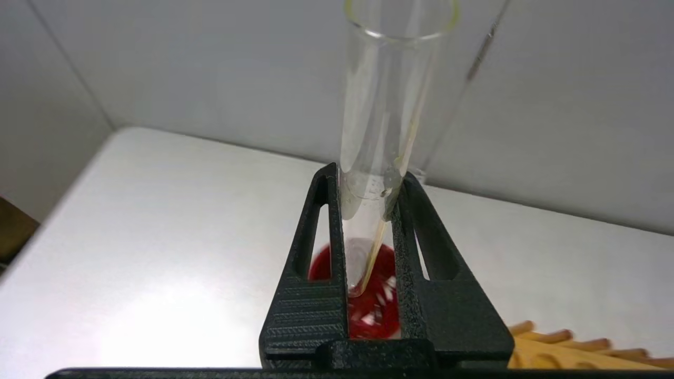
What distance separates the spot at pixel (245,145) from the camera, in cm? Looks like 44.4cm.
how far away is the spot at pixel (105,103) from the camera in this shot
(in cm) That's 41.4cm.
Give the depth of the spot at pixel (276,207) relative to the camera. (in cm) Looks like 40.2cm.
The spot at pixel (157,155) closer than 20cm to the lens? Nope
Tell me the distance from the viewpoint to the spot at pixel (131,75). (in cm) Looks like 36.5cm.
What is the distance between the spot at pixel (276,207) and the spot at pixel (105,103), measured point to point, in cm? It comes to 24.8cm.
